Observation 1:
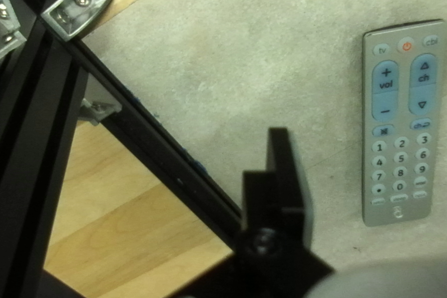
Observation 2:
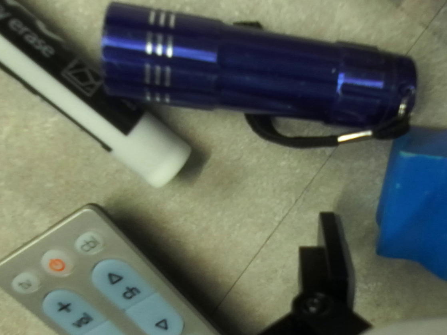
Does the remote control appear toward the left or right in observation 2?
left
